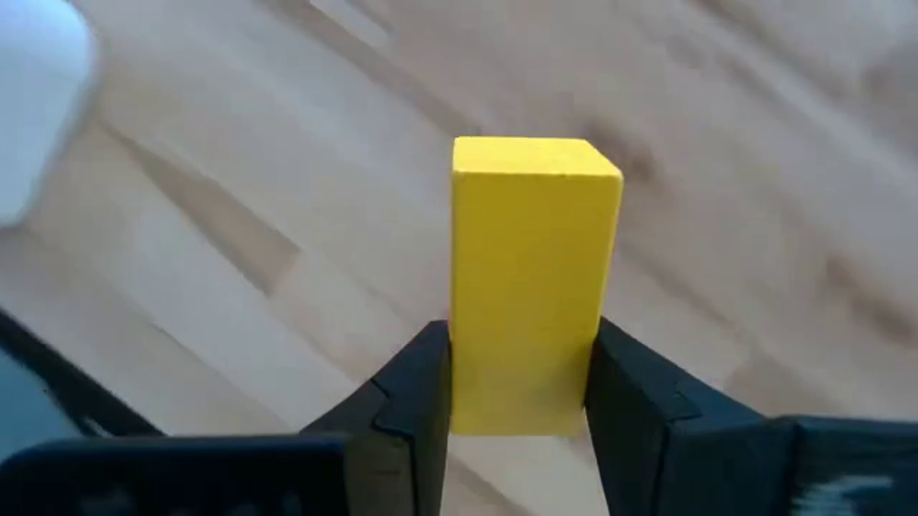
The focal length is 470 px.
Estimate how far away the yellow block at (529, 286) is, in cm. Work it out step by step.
Real size ≈ 2.8 cm
Endpoints: (451, 285), (604, 287)
Size in pixels = √((604 - 451)² + (287 - 285)²) = 153 px
Distance from the camera = focal length · real size / size in pixels = 470 · 2.8 / 153 = 8.6 cm
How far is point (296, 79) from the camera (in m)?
0.20
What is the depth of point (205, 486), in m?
0.04
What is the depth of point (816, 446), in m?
0.04
